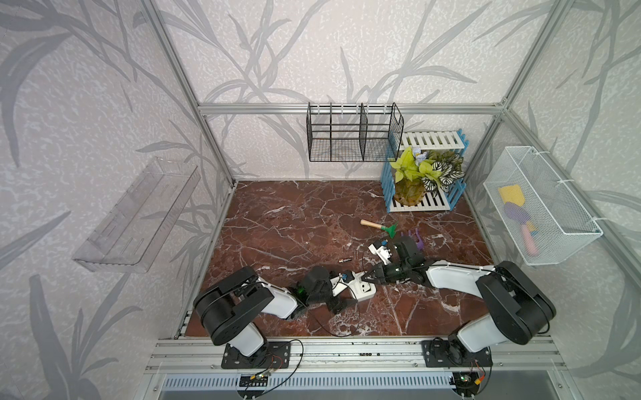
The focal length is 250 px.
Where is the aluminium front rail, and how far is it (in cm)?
(308, 354), 76.6 cm
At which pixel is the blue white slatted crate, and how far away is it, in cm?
(444, 199), 113.4 cm
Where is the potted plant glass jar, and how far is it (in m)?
(420, 173), 0.917 m
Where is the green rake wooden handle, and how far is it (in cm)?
(391, 229), 104.5 cm
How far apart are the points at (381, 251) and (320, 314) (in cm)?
29.4
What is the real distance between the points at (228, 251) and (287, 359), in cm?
46.5
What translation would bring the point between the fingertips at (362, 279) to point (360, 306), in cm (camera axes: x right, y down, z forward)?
-0.7, 9.3, -0.3
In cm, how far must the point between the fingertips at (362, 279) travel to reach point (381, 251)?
11.7
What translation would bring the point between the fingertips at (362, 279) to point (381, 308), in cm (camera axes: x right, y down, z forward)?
6.7, 9.8, -0.7
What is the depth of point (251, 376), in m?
0.718
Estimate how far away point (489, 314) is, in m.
0.484
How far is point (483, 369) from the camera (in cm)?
71.8
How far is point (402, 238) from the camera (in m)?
0.768
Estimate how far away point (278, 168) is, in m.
1.221
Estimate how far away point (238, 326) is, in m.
0.456
